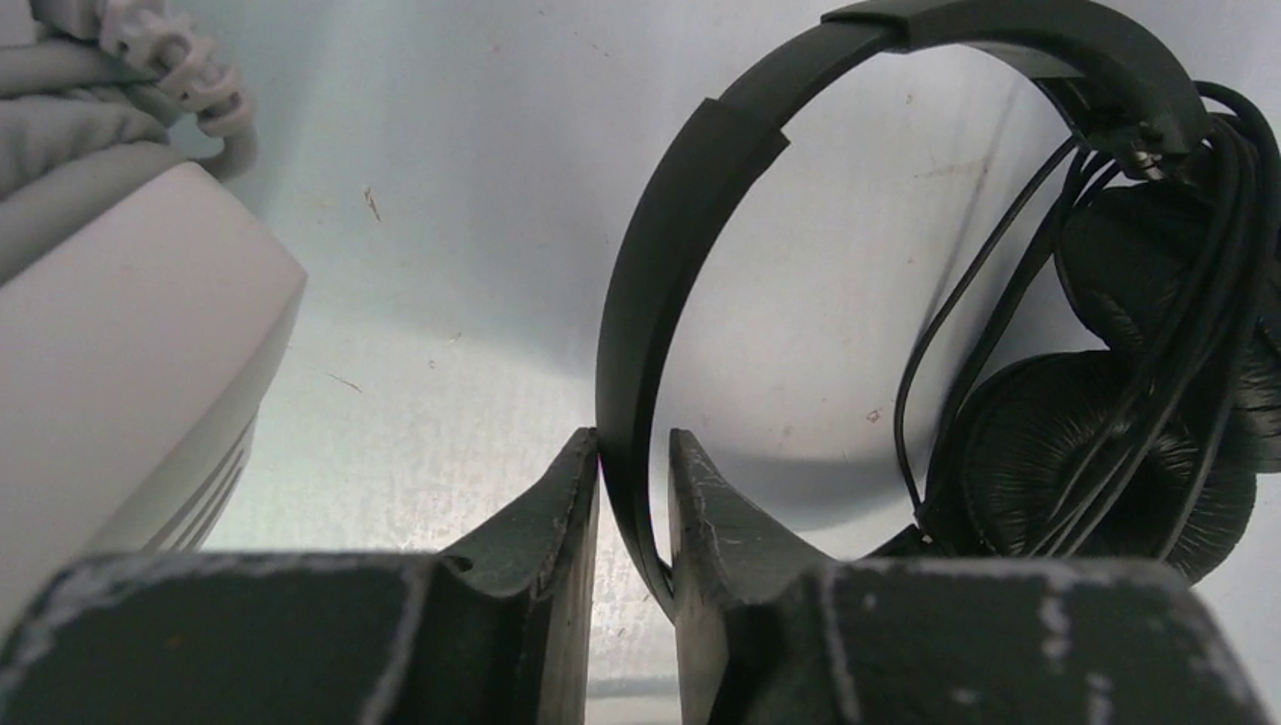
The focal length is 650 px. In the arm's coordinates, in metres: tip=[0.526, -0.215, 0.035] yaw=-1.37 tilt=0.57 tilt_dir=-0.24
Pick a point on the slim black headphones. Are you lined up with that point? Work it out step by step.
Slim black headphones: at (663, 228)
Going straight down, the gripper lands at: (615, 407)
Error right in the image ≈ -0.003 m
Error up in the image ≈ 0.053 m
Image right, in the arm's axes = (cos(yaw), sin(yaw)) = (cos(-1.37), sin(-1.37)) = (0.199, -0.980)
Image up, in the arm's axes = (-sin(yaw), cos(yaw)) = (0.980, 0.199)
Move = error right · image right + error up · image up = -0.003 · (0.199, -0.980) + 0.053 · (0.980, 0.199) = (0.051, 0.013) m
Goal = tip + move = (0.526, -0.215) + (0.051, 0.013) = (0.577, -0.202) m
Length of the move = √(0.051² + 0.013²) = 0.053 m
Lined up (within 0.02 m)? 0.053 ≥ 0.02, so no
